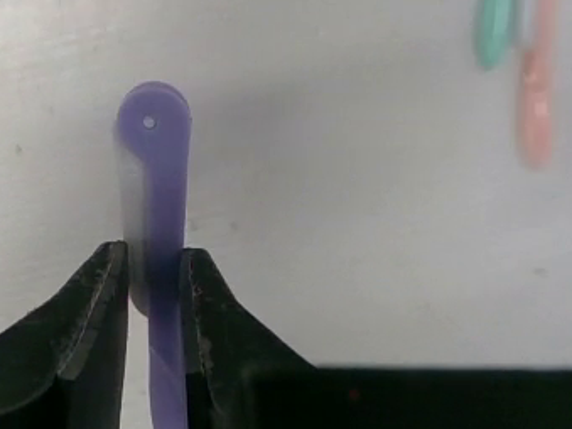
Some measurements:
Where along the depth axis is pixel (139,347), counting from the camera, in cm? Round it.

Estimated at 28 centimeters.

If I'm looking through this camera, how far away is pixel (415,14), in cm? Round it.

Pixel (415,14) sits about 28 centimeters away.

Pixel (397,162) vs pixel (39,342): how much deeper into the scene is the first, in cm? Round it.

Depth difference is 21 centimeters.

